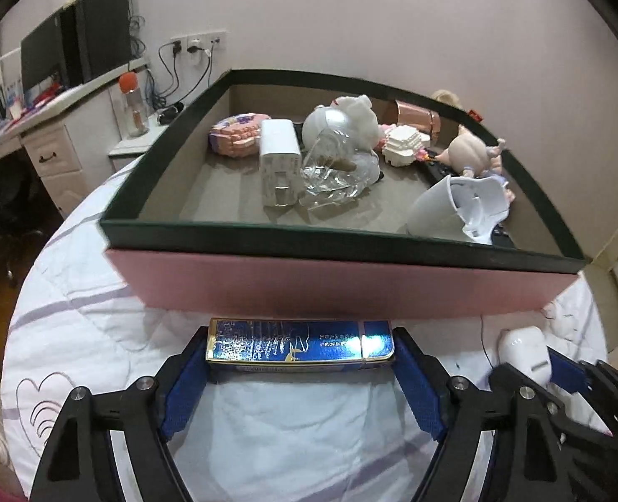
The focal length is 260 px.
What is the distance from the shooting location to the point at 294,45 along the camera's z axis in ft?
2.45

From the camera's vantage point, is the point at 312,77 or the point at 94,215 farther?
the point at 312,77

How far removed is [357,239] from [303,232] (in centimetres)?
1.7

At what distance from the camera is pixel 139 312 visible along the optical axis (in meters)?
0.11

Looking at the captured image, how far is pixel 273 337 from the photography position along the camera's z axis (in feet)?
0.32

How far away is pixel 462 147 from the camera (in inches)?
7.03

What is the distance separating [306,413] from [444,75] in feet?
3.87

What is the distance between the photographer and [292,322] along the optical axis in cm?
10.4

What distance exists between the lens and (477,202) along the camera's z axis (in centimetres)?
13.0

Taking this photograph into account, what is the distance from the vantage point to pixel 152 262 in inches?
3.28

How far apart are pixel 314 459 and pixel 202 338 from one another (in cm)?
7.0

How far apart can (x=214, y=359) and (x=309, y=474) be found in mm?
63

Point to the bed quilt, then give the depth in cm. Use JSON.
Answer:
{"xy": [97, 321], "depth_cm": 9.9}

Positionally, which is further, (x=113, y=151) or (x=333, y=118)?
(x=113, y=151)

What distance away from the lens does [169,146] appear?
0.12 m

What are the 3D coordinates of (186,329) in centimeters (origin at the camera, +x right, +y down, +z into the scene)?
(-5.8, 3.7, 10.8)

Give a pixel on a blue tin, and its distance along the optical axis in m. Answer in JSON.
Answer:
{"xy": [300, 342], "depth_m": 0.098}

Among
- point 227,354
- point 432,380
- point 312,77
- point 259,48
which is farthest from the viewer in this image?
point 259,48

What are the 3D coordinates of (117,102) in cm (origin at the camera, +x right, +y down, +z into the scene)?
(-69.2, -56.0, 62.9)
